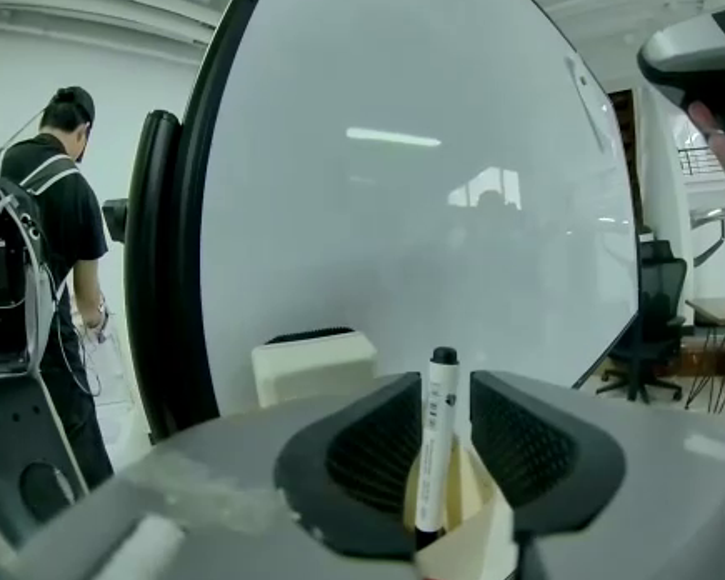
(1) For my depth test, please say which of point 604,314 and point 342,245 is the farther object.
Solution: That's point 604,314.
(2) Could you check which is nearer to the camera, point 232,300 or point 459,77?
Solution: It's point 232,300.
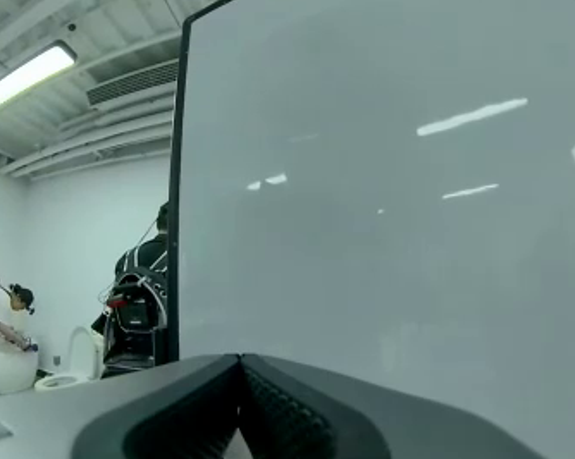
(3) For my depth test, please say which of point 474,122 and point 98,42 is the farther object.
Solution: That's point 98,42.
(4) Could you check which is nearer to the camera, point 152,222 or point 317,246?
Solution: It's point 317,246.
